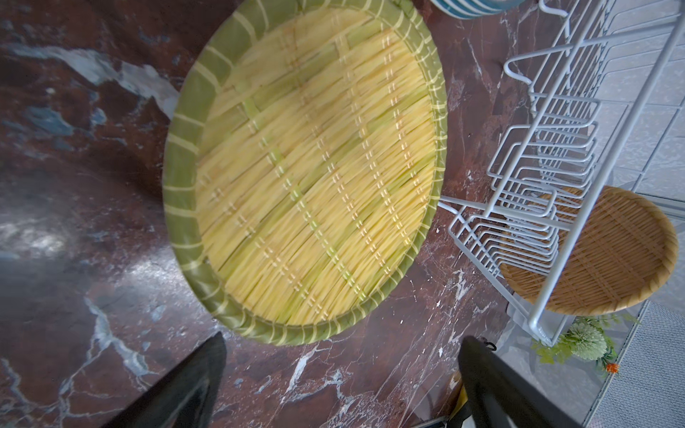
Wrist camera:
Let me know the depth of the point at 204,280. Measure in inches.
3.7 inches
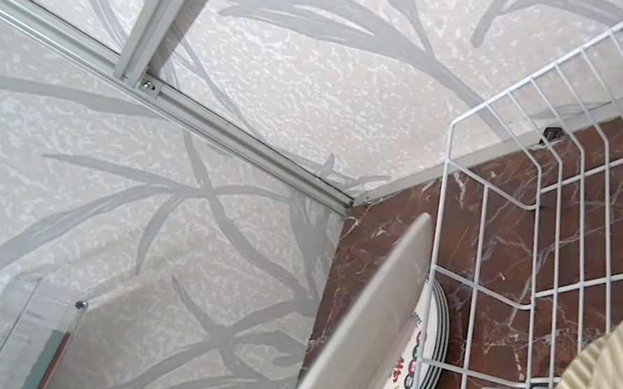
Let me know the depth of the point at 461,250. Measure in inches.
22.3 inches
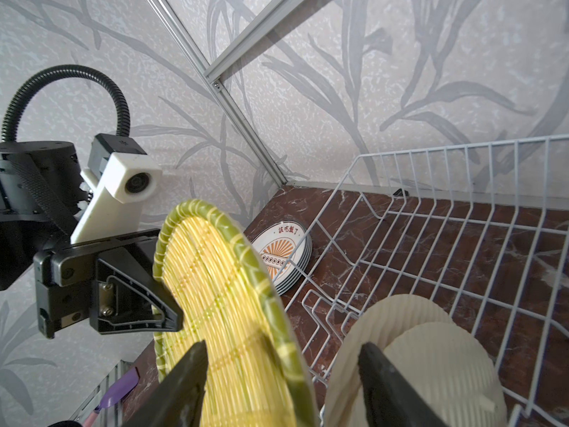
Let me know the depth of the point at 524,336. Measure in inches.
10.5 inches
